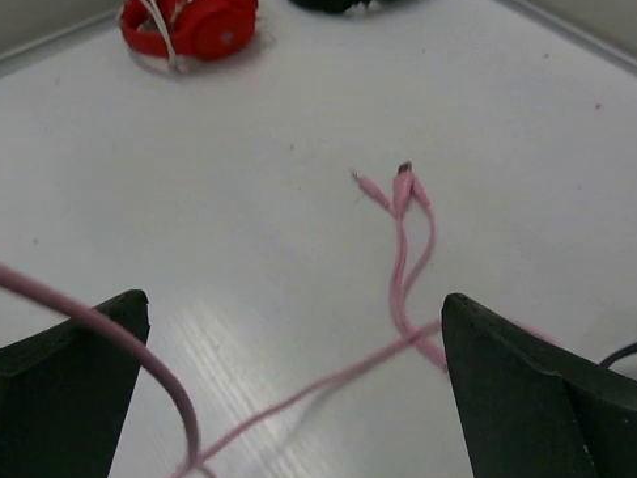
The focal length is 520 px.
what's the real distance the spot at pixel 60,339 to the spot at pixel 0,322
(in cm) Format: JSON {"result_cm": 32.6}
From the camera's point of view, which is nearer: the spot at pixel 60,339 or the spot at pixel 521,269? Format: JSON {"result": "spot at pixel 60,339"}
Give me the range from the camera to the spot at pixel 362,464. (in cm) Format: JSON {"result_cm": 31.1}
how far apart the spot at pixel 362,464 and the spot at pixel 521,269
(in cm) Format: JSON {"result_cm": 18.6}
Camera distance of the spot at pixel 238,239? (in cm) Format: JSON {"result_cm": 40.9}
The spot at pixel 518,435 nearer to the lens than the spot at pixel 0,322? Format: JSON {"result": true}
